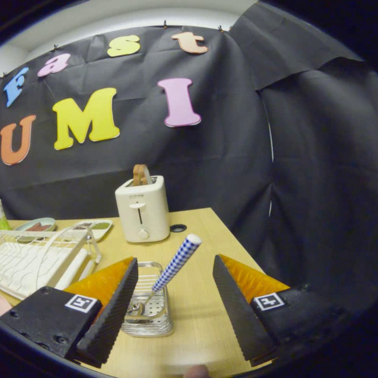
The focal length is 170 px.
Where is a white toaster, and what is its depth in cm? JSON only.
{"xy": [142, 209], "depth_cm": 39.0}
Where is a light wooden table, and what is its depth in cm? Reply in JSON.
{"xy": [202, 315], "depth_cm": 16.8}
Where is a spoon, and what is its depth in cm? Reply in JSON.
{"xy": [171, 273], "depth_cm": 13.5}
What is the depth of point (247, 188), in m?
0.74
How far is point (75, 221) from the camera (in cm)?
62.4
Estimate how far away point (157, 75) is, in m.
0.61
